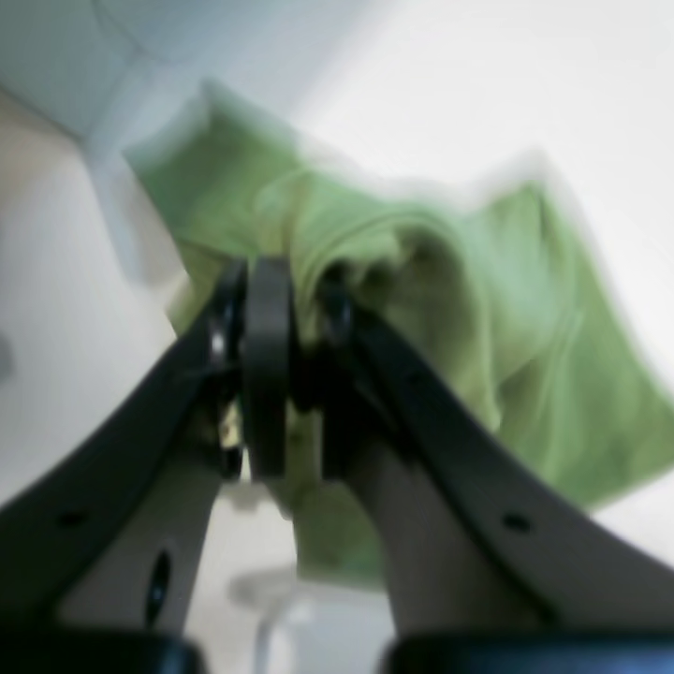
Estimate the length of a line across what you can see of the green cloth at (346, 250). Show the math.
Actual span ~ 43.4 cm
Opposite edges: (127, 155), (662, 388)
Apparent span = sqrt((662 - 127)**2 + (388 - 155)**2) = 584 px
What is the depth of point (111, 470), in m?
0.07
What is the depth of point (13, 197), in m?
0.50
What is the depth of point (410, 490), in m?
0.07
